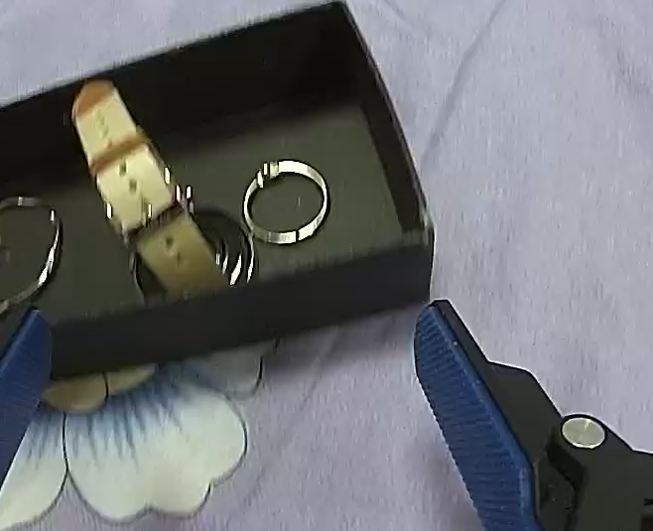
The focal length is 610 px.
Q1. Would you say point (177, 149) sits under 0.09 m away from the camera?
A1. No

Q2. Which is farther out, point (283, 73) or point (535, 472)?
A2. Point (283, 73)

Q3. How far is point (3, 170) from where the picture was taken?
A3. About 0.219 m

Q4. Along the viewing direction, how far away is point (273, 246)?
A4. About 0.197 m

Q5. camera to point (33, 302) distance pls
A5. About 0.201 m

